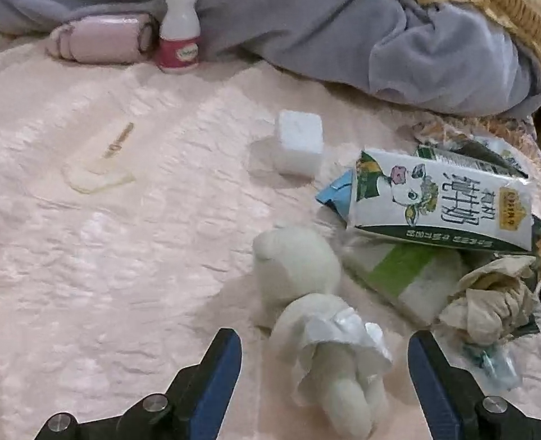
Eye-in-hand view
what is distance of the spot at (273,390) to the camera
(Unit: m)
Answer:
roughly 0.163 m
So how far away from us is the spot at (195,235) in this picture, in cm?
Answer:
roughly 23.2 cm
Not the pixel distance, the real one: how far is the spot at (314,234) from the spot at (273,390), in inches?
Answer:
roughly 3.4 in
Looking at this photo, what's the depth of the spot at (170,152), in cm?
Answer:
roughly 28.8 cm
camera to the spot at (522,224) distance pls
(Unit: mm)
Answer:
roughly 175 mm
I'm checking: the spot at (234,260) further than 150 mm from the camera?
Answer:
yes
